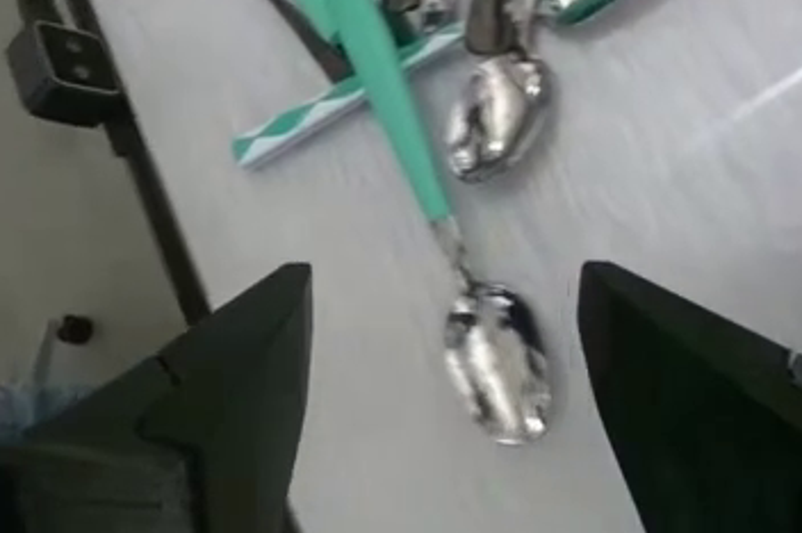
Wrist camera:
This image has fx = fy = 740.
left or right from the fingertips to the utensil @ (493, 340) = right
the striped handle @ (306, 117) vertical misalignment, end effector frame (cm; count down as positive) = 3.8
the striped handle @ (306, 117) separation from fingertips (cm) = 22.0
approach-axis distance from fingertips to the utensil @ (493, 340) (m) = 0.132
